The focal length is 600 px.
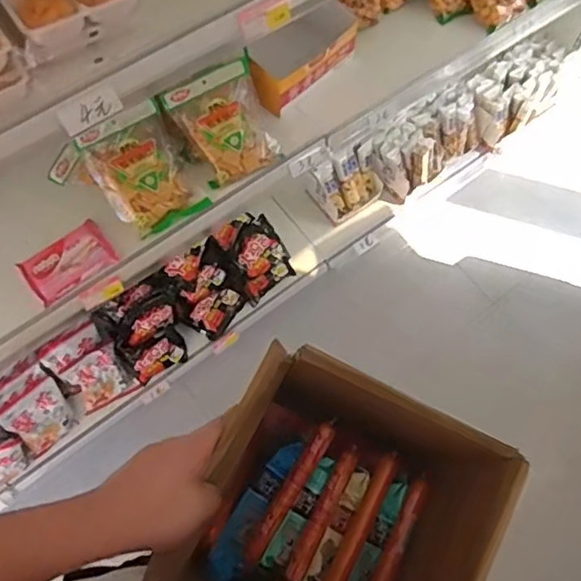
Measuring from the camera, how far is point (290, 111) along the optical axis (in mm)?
1204

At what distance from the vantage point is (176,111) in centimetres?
104.1

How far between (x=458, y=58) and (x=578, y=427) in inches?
44.54

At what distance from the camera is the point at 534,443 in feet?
5.97

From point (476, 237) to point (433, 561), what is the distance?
51.93 inches

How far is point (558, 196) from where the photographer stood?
1806 mm

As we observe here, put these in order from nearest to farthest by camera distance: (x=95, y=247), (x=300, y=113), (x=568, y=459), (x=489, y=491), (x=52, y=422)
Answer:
(x=489, y=491)
(x=95, y=247)
(x=300, y=113)
(x=52, y=422)
(x=568, y=459)

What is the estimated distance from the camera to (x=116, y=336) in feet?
4.76

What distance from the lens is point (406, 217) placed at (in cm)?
171.8

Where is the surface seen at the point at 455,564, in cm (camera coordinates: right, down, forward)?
(14.7, 24.1, 55.0)

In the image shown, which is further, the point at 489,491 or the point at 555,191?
the point at 555,191

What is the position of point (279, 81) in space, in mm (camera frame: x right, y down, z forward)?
(-19, -391, 1101)

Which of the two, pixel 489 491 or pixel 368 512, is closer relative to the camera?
pixel 489 491

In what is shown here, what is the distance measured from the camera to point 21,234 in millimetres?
1058

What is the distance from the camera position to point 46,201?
1059 millimetres

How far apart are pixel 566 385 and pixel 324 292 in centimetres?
77.7

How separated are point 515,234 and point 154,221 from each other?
1.17 meters

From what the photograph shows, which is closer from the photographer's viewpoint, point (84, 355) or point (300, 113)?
point (300, 113)

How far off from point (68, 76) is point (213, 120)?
16.07 inches

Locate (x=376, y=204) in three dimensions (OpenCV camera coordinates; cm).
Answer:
(24.5, -24.6, 169.2)

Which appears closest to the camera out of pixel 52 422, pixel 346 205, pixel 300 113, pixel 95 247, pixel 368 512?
pixel 368 512

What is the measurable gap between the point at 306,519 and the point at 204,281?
2.971ft

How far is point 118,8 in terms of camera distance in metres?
0.66
